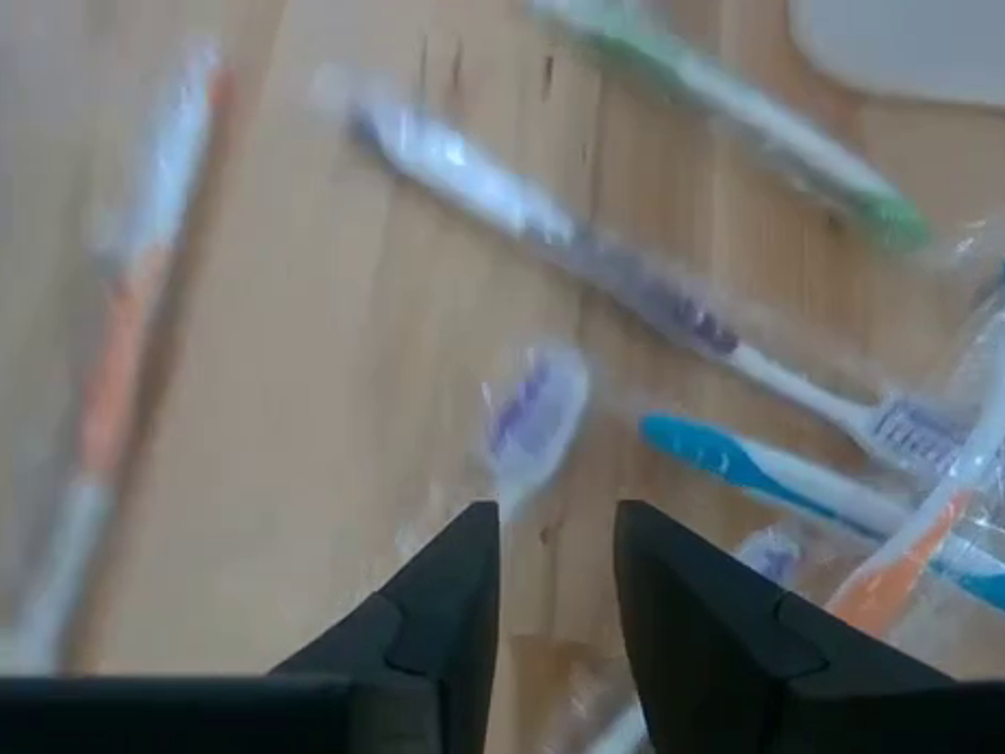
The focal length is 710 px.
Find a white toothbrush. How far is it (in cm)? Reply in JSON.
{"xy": [906, 433], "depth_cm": 17.1}
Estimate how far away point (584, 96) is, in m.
0.20
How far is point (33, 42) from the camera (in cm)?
20.1
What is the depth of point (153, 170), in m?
0.19
